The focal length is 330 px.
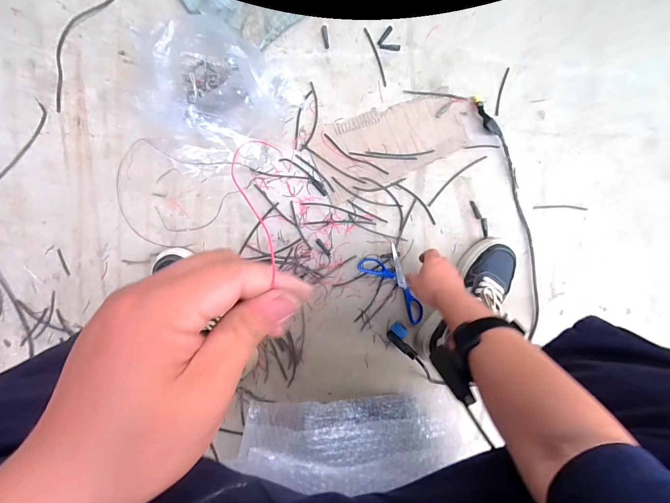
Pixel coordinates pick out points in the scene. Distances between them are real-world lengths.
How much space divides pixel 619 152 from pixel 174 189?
903 millimetres

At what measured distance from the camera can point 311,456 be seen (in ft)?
1.51

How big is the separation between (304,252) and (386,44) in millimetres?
428

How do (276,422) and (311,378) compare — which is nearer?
(276,422)

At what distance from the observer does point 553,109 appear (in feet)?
2.22

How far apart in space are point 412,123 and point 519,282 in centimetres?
38.9

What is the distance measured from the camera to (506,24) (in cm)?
66.1

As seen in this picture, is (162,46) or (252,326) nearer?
(252,326)

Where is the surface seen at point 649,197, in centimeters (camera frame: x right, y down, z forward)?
(66.5, -11.3, 70.9)

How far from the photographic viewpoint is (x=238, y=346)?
0.475ft

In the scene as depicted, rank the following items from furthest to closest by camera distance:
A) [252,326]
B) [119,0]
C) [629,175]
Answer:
[629,175] > [119,0] > [252,326]

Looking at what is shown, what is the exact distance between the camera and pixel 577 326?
15.96 inches

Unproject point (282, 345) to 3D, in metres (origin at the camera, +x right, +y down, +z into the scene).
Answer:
(-0.105, 0.187, 0.664)

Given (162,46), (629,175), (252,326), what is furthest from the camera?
(629,175)

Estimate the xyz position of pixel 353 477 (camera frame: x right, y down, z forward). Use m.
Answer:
(0.023, 0.290, 0.429)

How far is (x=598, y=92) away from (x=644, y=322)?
49.2cm

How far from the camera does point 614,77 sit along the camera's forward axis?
695 mm

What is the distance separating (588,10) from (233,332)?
0.92 meters

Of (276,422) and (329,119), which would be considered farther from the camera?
(329,119)

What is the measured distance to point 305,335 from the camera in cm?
66.8

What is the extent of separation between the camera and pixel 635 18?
68.7cm

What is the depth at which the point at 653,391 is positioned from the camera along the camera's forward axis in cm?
28.8

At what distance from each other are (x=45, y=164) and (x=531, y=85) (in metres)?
0.94
